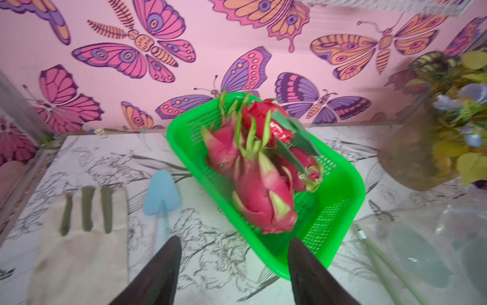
How should I move — left/right, up/down — so the gripper aims at the pale glove at (79, 250)? Reply in plain English. To point right at the pale glove at (79, 250), I need to shift 265 mm to the left and 187 mm down.
What is the distance between the camera and the pale glove at (79, 250)? Reply in plain English. The pale glove at (79, 250) has a depth from the camera of 289 mm.
